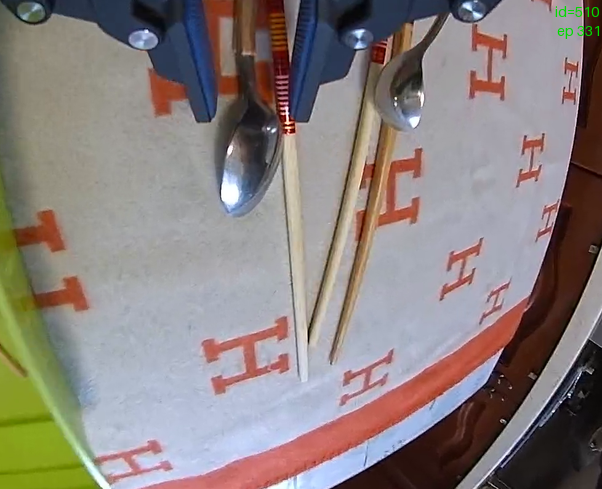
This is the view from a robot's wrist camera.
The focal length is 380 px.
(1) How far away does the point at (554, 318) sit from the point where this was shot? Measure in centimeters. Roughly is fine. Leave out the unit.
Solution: 47
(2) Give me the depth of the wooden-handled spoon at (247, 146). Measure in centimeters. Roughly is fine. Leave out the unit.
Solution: 13
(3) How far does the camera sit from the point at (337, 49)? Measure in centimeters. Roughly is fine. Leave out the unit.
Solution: 8
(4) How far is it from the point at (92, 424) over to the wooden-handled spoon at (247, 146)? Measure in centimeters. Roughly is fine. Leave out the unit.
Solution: 16
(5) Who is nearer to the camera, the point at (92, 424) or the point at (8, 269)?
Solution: point at (8, 269)
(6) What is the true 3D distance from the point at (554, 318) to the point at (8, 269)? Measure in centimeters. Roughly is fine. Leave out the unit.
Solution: 62
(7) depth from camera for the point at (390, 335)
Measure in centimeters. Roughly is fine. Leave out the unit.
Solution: 26
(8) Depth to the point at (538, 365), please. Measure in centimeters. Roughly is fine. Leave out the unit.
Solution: 50
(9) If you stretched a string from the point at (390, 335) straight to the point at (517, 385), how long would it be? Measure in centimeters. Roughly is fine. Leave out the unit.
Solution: 47
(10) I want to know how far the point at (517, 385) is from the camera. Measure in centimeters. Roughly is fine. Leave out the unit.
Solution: 55
